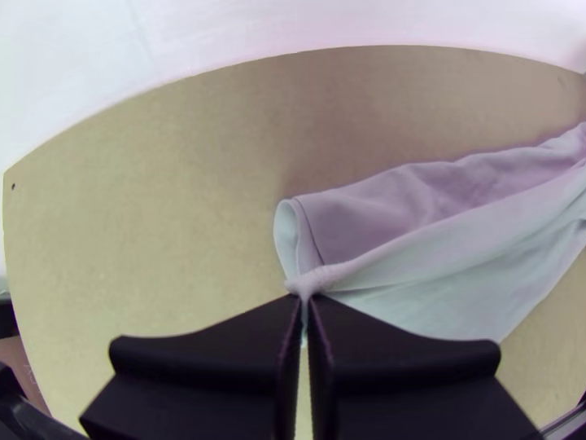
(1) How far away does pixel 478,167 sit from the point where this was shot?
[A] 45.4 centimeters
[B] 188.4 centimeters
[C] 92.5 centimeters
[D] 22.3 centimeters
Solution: [D]
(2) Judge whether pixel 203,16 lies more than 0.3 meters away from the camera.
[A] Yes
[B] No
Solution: [B]
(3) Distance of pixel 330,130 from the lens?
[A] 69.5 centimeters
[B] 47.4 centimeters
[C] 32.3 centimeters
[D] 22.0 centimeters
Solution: [D]
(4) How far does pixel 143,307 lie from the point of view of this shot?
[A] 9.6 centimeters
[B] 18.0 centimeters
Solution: [B]
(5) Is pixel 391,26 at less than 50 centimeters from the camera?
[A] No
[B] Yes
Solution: [B]
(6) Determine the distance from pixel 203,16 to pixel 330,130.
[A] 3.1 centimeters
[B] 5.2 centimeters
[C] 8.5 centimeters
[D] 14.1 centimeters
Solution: [D]
